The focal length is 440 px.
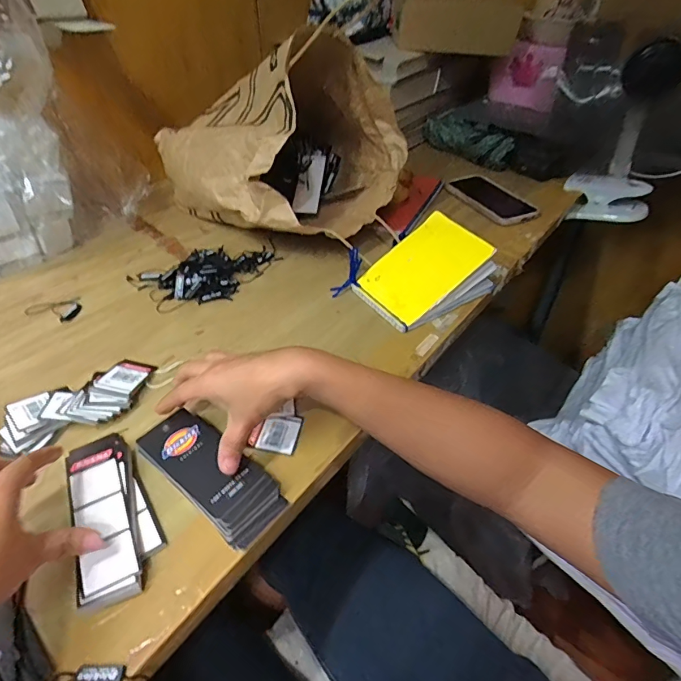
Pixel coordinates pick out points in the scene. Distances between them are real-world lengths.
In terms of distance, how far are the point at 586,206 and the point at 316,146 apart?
1.597ft

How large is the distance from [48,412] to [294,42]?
0.45 meters

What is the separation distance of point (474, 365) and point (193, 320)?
0.73 meters

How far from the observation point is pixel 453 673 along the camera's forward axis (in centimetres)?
43.3

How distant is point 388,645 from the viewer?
17.85 inches

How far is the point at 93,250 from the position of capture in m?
0.62

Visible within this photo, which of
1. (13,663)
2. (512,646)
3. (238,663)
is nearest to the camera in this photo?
(13,663)

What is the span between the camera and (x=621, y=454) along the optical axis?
0.58 metres

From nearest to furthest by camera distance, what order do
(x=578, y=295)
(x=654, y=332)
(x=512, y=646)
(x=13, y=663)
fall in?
1. (x=13, y=663)
2. (x=512, y=646)
3. (x=654, y=332)
4. (x=578, y=295)

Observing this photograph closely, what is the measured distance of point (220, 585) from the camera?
0.31 m

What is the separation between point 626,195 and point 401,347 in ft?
1.83

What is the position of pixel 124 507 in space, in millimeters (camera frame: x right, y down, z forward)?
(-162, 125, 332)

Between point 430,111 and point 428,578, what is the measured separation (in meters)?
0.82

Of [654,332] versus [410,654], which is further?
[654,332]

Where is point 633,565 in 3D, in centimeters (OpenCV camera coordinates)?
(16.7, 12.9, 25.3)

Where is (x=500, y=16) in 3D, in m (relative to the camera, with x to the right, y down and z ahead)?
(0.283, -0.575, 0.785)

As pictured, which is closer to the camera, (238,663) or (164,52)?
(238,663)

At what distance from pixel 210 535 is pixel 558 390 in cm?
99.8

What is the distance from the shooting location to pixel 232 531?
328mm

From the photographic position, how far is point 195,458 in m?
0.36

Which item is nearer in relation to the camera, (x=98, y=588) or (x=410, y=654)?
(x=98, y=588)

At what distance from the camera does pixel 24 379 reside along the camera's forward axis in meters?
0.45

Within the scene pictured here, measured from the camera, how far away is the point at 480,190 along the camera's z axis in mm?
763
